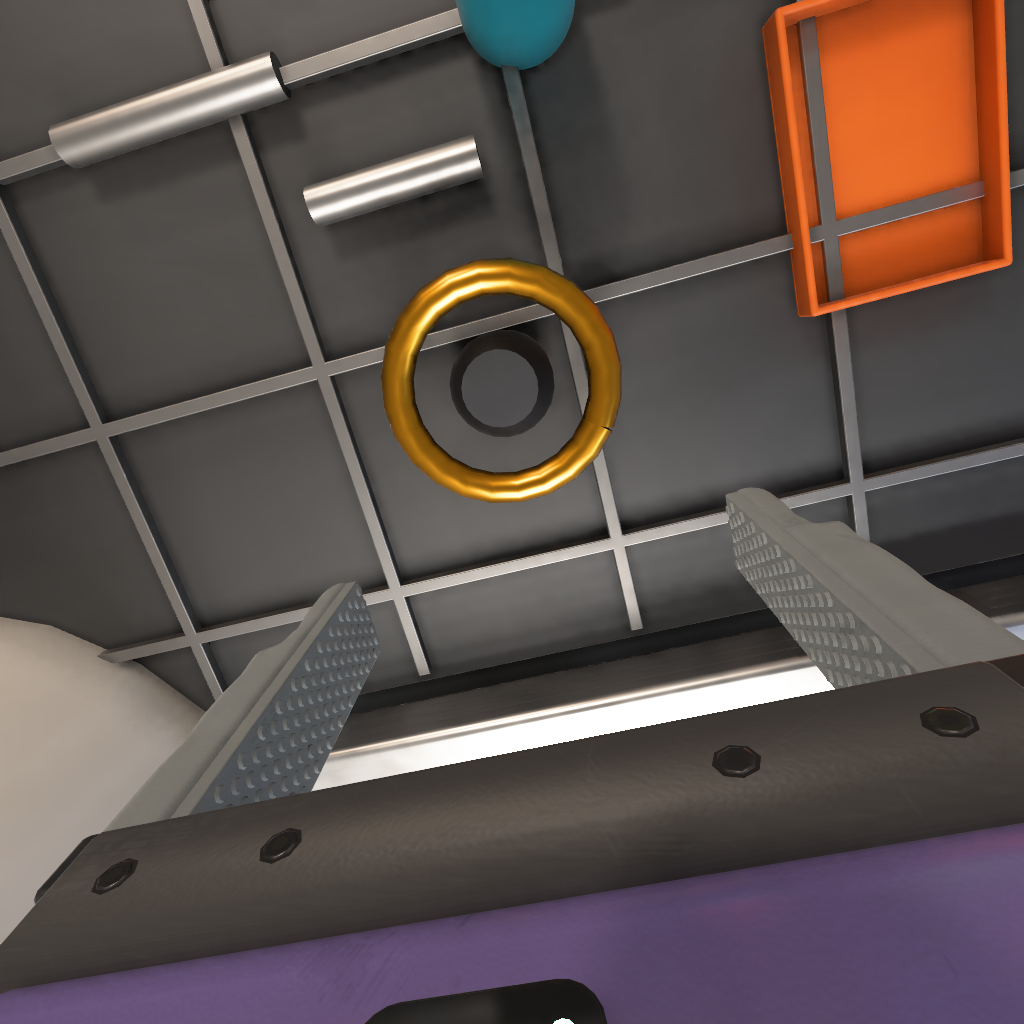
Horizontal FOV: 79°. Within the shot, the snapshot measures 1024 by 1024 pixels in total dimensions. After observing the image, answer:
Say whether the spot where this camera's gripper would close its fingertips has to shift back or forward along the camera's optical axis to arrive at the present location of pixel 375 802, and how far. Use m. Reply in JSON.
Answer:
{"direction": "back", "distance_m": 0.113}

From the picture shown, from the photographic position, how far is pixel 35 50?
1.033 feet

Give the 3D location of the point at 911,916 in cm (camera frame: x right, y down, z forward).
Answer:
(2.8, 2.9, 4.4)

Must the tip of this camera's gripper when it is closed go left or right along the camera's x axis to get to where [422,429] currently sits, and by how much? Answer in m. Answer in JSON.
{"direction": "left", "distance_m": 0.053}

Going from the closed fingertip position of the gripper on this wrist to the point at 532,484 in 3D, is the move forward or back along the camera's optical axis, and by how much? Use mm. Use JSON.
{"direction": "forward", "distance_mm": 116}

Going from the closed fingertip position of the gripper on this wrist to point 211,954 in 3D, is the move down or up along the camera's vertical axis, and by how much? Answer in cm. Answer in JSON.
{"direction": "down", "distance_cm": 2.4}

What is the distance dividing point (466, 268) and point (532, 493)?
4.24 inches

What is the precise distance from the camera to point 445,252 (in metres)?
0.335

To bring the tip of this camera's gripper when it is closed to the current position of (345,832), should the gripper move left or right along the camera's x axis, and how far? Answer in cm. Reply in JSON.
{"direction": "left", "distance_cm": 2.8}

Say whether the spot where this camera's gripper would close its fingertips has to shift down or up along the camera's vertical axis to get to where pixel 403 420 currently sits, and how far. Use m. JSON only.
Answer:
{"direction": "up", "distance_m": 0.062}

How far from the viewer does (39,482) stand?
0.383 meters

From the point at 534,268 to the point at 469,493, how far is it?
0.108 meters

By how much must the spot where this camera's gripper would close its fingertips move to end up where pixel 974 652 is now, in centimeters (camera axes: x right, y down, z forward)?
(5.4, 0.0, -10.0)

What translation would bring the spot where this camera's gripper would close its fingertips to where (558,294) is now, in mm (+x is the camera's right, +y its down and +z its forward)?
(11, -116, 91)

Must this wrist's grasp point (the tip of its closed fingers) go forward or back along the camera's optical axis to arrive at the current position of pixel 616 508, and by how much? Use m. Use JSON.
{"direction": "forward", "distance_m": 0.179}

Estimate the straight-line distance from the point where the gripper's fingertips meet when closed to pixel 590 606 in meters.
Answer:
0.216

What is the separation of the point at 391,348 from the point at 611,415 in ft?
0.352

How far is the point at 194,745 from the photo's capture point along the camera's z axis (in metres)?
0.117

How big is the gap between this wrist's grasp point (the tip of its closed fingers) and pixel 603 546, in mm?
192

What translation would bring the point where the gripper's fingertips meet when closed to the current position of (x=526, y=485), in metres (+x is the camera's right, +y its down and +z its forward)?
(-0.003, -0.032, 0.117)
